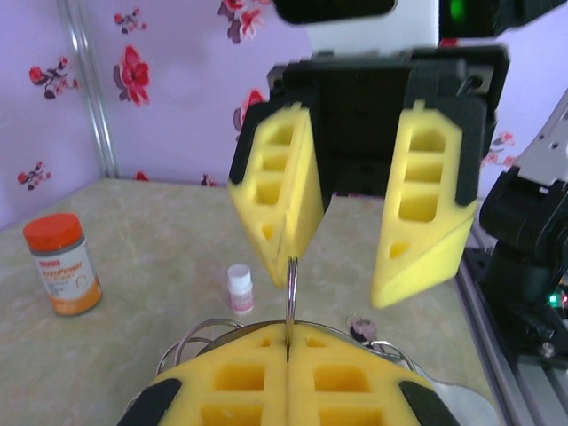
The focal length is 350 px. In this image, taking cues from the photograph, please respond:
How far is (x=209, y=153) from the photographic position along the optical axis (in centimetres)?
78.1

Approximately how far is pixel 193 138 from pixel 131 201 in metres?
0.197

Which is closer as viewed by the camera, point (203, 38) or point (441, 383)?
point (441, 383)

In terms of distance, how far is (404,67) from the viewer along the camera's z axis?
128 millimetres

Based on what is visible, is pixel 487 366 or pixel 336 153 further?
pixel 487 366

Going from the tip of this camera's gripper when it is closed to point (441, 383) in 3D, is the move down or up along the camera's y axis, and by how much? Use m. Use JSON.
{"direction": "down", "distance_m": 0.127}

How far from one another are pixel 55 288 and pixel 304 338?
15.44 inches

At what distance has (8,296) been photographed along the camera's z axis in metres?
0.427

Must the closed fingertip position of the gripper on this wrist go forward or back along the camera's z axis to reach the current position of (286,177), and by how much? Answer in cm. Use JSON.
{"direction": "forward", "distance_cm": 2.6}

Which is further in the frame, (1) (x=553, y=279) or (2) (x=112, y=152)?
(2) (x=112, y=152)

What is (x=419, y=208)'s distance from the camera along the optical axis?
10.8cm

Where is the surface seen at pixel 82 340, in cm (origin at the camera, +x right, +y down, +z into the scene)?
(-21.3, 13.5, 36.5)

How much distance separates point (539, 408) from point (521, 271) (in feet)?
0.432

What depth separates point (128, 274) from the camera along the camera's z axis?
46.9 centimetres

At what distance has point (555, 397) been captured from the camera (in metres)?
0.306

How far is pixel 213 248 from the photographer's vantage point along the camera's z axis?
1.725 ft

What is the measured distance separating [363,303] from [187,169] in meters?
0.549

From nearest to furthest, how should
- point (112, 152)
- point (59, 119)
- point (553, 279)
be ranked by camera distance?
point (553, 279) < point (59, 119) < point (112, 152)

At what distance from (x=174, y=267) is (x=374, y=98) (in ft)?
1.347

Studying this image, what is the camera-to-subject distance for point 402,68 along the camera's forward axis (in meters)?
0.128

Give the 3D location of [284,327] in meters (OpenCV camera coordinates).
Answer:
(0.000, 0.029, 0.087)

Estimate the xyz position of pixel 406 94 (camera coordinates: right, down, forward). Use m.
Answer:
(0.043, -0.041, 0.122)

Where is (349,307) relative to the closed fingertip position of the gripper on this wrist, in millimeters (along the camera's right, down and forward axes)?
(76, 82, 315)

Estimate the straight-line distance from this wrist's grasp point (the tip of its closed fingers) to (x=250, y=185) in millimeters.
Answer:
51

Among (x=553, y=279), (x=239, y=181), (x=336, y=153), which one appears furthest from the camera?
(x=553, y=279)

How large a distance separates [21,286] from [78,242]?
151 millimetres

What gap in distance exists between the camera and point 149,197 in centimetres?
69.8
